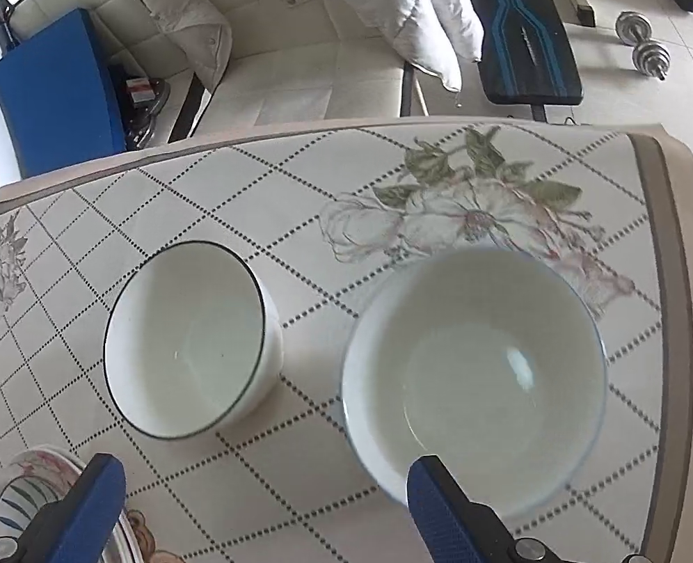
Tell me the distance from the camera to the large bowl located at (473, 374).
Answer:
About 198 mm from the camera.
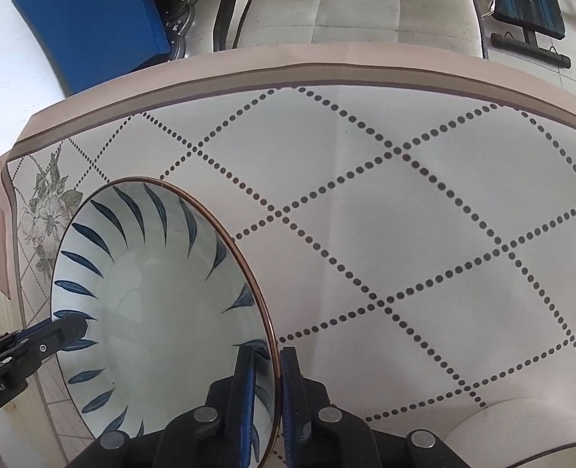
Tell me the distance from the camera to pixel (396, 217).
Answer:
About 120 mm from the camera.
